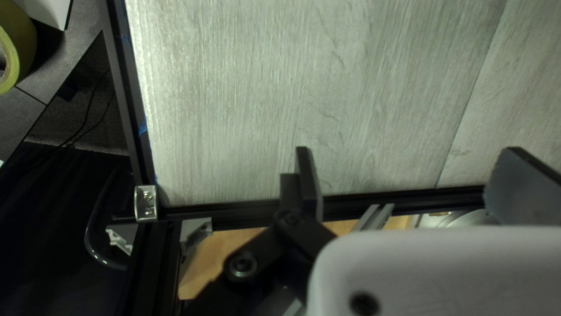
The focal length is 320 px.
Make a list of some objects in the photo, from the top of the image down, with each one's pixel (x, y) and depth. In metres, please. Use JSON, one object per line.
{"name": "silver metal corner bracket", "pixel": [146, 206], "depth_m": 0.304}
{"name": "silver metal corner bracket", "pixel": [193, 231], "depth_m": 0.297}
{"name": "silver metal corner bracket", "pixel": [122, 236], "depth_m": 0.292}

